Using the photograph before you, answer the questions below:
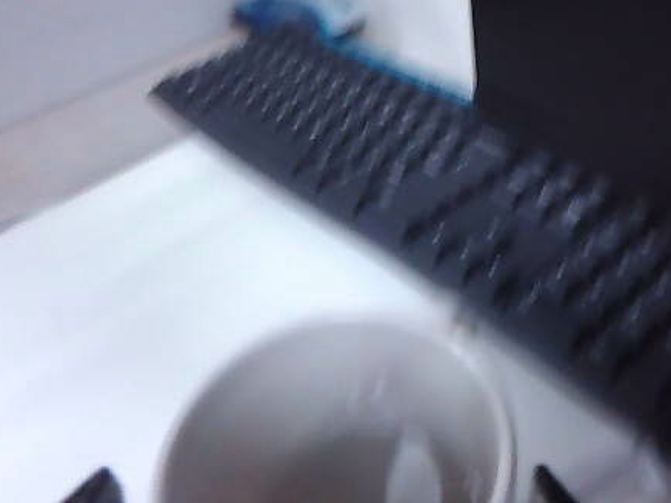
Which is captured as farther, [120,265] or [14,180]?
[14,180]

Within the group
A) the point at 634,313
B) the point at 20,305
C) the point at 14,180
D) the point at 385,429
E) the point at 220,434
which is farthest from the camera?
the point at 14,180

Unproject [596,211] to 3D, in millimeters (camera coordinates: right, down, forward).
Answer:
(130, -20, 341)

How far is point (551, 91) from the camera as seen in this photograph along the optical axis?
0.898 ft

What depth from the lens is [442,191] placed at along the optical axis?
37.6cm

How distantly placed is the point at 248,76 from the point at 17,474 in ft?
1.004

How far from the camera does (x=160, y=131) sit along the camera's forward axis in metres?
0.610

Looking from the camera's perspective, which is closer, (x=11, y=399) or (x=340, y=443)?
(x=340, y=443)

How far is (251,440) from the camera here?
0.618 ft

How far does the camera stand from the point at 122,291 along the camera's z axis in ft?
1.333

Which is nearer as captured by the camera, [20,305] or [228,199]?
[20,305]

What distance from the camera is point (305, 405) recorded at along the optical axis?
0.645ft

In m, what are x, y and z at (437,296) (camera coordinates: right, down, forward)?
(0.052, 0.023, 0.357)

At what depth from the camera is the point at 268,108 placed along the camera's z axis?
0.480 metres

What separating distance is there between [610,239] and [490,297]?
0.219 feet

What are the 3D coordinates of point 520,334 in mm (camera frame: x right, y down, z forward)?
(80, 36, 301)

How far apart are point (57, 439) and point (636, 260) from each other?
0.278 metres

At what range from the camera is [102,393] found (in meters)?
0.356

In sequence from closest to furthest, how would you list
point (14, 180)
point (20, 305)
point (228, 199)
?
point (20, 305) → point (228, 199) → point (14, 180)

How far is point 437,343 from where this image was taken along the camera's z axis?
18.6cm

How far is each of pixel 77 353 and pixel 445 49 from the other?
394mm

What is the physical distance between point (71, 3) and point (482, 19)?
0.494 metres

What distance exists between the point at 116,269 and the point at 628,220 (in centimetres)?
28.5
